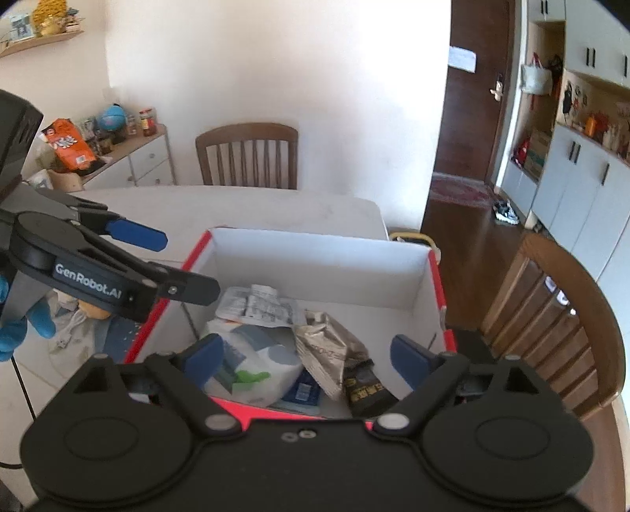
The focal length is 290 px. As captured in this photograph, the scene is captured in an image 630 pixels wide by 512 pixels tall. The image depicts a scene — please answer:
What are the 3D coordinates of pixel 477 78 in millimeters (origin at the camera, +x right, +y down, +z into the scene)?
(1602, -1802, 1994)

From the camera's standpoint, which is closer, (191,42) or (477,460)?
(477,460)

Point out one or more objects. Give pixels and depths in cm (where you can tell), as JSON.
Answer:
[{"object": "crumpled silver snack bag", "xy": [322, 347], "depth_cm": 28.1}, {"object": "box", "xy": [367, 334]}, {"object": "black sachet", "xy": [364, 388], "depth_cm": 26.9}, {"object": "white printed packet", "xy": [260, 307], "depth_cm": 35.1}, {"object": "blue packet", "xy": [303, 390], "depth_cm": 28.7}, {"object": "tissue pack", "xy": [256, 365], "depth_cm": 25.7}]

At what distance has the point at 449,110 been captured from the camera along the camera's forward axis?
2.276 metres

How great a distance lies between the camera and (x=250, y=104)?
1131mm

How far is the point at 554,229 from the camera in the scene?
158.7cm

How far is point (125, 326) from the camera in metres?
0.366

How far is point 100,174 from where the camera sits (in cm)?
86.7

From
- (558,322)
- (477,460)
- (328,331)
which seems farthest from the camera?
(558,322)

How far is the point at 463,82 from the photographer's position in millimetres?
2065

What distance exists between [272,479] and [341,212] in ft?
1.920

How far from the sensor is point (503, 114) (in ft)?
6.945

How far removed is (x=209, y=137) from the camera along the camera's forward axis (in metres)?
1.127

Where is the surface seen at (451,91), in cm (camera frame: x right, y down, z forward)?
(134.0, -167.7, 214.9)

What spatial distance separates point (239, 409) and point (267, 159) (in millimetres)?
1225

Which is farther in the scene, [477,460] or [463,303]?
[463,303]

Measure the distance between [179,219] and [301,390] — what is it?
47.1 cm

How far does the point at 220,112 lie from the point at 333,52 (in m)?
0.572
